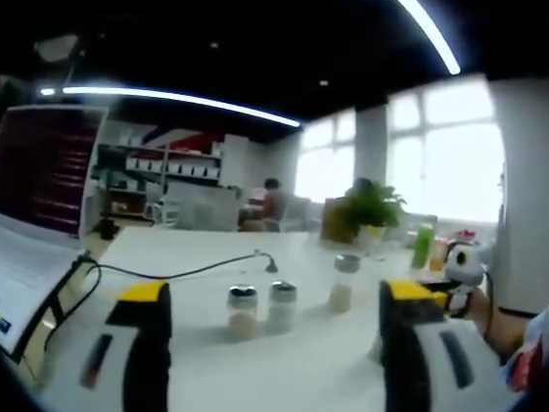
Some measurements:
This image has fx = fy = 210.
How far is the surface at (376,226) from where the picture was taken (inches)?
39.4 inches.

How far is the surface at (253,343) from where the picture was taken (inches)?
10.9 inches.

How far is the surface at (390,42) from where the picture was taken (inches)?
58.5 inches.

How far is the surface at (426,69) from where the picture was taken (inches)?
67.1 inches.

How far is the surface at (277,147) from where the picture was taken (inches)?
206.4 inches.

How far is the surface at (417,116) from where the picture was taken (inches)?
80.6 inches.

